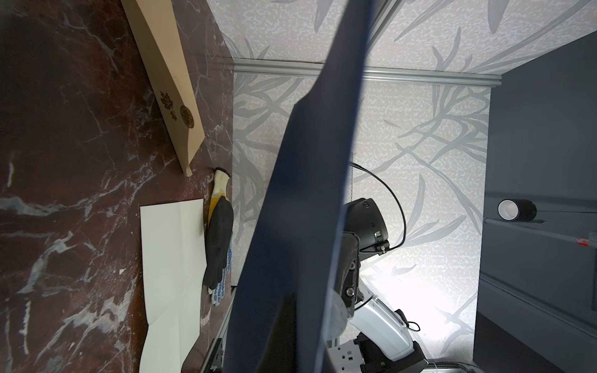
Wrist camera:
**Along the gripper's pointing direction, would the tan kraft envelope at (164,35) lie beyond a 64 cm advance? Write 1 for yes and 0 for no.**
0

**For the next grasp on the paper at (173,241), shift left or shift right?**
left

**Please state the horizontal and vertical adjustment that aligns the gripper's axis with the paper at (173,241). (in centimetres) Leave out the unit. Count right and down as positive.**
(-18.1, 11.8)

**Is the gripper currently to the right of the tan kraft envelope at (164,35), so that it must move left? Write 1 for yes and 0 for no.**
1

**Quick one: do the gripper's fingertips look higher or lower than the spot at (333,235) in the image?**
lower

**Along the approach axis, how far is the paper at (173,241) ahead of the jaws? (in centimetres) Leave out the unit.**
17.6

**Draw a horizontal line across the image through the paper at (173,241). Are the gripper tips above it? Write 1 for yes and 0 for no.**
0

